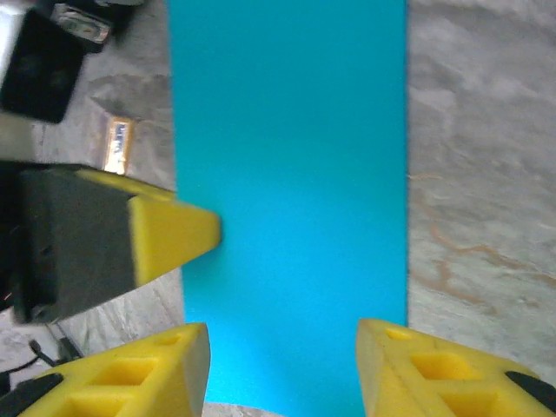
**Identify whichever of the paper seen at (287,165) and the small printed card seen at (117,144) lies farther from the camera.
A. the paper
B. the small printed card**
B

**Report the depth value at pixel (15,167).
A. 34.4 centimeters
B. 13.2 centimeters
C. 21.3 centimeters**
B

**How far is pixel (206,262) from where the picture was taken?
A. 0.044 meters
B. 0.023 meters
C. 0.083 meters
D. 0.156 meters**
D

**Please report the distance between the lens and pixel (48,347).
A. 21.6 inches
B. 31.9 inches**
A

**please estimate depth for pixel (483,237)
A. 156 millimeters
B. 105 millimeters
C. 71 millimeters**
B

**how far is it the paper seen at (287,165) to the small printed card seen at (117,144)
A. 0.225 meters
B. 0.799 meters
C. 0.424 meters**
A

